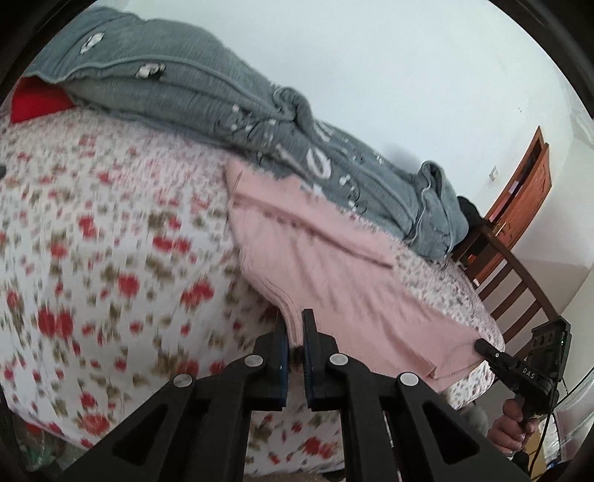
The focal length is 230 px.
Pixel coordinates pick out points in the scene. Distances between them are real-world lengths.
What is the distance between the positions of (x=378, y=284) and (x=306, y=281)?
160mm

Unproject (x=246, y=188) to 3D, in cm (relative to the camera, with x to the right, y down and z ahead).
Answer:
(-7.6, -11.2, 35.3)

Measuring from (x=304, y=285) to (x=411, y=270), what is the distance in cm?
44.3

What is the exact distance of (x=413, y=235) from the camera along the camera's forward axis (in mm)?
770

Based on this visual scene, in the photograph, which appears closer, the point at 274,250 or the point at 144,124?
the point at 274,250

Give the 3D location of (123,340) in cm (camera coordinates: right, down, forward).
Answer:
(-12.5, 6.1, 12.5)

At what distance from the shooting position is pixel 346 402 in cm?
6.3

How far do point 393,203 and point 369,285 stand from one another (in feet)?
1.535

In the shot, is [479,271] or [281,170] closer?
[281,170]

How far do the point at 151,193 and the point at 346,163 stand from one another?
53.9 centimetres

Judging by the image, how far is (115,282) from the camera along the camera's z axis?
0.143 meters

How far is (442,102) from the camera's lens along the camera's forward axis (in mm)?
771

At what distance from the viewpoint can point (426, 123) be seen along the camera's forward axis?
0.845m

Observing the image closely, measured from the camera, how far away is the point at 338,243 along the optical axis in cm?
39.5

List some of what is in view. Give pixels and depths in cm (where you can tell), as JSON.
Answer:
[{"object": "grey blanket", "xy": [208, 93], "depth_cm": 40.0}, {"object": "pink sweater", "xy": [326, 266], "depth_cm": 32.0}, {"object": "red pillow", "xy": [36, 103]}, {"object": "brown wooden door", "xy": [524, 200]}]

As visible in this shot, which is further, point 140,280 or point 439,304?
point 439,304

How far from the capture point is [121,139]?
31.0 cm

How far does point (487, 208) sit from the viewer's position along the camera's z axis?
4.132ft
